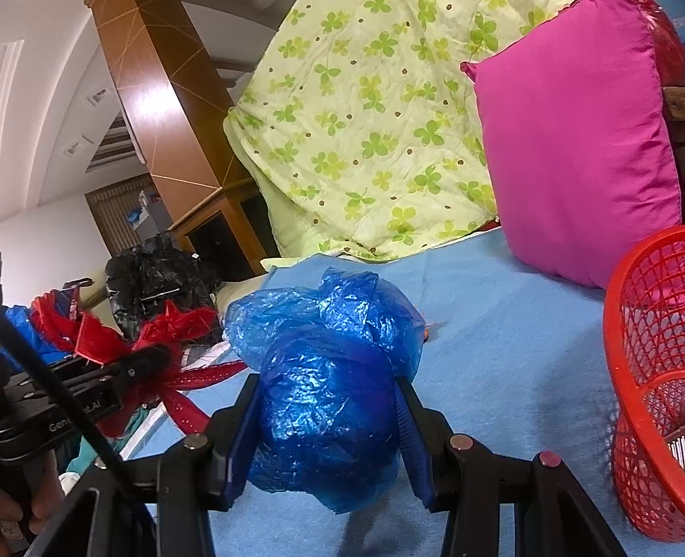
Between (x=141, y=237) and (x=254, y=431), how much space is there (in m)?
4.817

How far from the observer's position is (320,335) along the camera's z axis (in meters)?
0.114

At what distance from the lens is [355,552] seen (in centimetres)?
17.9

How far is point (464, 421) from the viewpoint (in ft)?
0.887

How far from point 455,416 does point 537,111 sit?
370 mm

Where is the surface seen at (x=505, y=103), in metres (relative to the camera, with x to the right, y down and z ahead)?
(0.234, -0.251, 0.352)

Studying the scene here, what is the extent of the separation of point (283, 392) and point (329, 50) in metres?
1.239

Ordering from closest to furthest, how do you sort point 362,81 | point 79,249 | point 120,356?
1. point 120,356
2. point 362,81
3. point 79,249

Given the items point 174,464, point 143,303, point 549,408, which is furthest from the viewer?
point 143,303

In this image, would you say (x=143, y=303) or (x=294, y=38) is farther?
(x=294, y=38)

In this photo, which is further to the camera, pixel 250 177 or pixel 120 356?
pixel 250 177

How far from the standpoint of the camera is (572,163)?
0.264m

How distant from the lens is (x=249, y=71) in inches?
138.63

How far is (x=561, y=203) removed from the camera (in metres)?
0.304

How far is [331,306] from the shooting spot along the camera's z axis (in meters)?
0.129

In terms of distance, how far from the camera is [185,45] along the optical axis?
108.8 cm

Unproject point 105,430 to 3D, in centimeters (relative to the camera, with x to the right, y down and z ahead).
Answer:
(-15.2, 9.6, 14.1)

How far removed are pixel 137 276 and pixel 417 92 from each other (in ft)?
3.930

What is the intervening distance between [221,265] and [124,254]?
441 mm

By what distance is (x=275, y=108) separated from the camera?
1.123m

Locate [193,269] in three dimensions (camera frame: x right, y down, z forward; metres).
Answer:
(-0.573, -0.041, 1.116)

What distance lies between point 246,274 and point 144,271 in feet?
1.411

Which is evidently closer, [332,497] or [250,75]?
[332,497]
